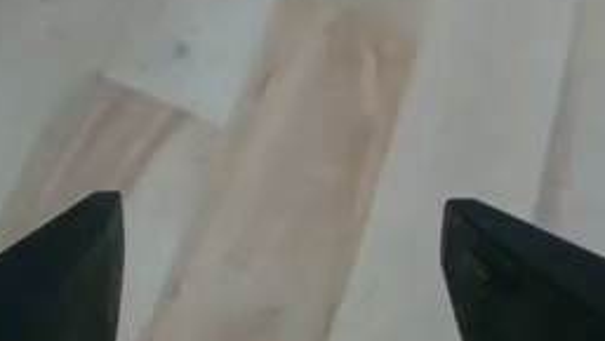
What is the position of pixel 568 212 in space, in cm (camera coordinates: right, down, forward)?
(7.3, 1.1, 22.3)

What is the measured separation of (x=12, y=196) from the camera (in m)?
0.186

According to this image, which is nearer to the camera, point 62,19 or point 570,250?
point 570,250

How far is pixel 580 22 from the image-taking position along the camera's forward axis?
0.241 meters

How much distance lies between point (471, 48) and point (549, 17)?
1.15 inches

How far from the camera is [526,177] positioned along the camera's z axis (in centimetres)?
22.3

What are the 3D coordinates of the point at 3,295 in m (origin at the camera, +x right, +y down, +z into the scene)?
(-0.029, 0.012, 0.072)

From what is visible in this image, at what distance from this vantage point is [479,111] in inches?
8.84

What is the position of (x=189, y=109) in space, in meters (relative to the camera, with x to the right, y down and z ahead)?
(-0.031, -0.017, 0.203)

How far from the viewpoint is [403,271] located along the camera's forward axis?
0.680ft

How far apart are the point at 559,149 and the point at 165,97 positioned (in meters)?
0.113

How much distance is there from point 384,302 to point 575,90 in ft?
0.290

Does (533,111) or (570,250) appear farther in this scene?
(533,111)

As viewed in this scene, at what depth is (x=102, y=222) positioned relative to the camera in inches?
3.66

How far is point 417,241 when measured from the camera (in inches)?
8.28

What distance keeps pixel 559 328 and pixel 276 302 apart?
0.121m

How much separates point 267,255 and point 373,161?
0.130 ft

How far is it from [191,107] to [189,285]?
47 mm

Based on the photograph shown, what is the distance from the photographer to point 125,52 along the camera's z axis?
0.666 ft

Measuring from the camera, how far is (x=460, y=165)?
21.9cm
